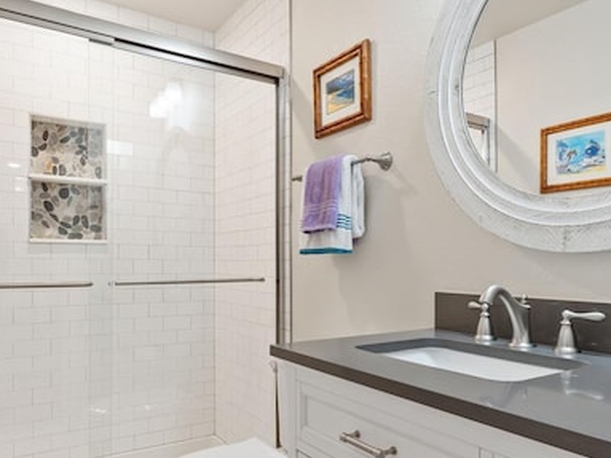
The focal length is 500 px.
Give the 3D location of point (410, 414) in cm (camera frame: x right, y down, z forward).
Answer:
(18, 31, 82)

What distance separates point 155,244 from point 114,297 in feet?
1.02

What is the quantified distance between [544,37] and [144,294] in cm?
186

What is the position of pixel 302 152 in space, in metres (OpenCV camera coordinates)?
(-0.01, -0.34, 2.27)

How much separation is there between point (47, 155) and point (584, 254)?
2.40 m

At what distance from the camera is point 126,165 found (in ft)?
7.46

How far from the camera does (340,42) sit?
6.58 ft

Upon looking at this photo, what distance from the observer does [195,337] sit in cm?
249

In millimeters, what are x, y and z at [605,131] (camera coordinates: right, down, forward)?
(666, -213, 1126)

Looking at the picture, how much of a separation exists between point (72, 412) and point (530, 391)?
7.88ft

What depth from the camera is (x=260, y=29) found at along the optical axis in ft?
8.57

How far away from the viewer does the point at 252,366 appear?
242 cm

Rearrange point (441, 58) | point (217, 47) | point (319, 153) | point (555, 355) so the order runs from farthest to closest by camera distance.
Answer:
point (217, 47), point (319, 153), point (441, 58), point (555, 355)

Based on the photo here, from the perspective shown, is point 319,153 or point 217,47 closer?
point 319,153

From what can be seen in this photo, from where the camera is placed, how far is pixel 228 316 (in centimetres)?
248

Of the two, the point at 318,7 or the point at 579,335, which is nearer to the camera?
the point at 579,335

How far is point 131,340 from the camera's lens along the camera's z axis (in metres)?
2.37

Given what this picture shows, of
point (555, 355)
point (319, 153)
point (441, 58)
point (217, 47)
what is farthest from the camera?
point (217, 47)

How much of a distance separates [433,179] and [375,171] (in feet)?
0.92

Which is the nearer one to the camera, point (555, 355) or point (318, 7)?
point (555, 355)

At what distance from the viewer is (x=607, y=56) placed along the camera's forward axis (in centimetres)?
114

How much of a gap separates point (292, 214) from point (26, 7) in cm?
129

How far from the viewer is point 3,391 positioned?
7.81ft
